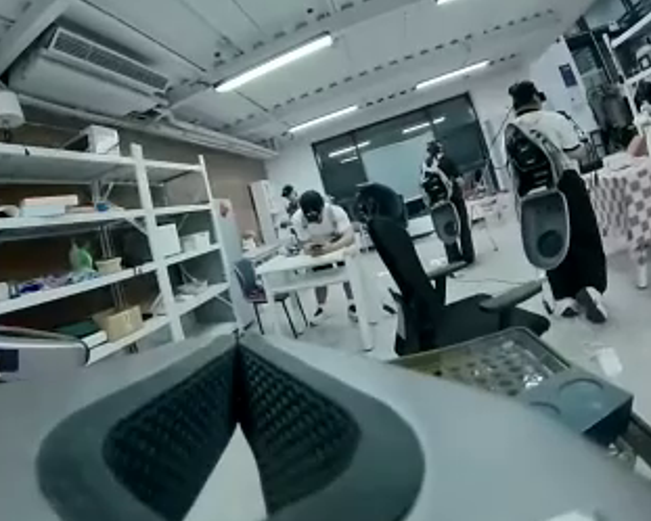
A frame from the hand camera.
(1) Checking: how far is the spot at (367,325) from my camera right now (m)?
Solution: 2.526 m
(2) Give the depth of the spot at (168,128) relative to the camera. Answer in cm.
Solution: 310.1 cm
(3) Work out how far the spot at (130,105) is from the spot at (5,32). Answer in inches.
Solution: 53.7 in
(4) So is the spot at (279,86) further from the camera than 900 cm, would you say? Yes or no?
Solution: No
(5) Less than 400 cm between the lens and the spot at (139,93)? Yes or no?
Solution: Yes
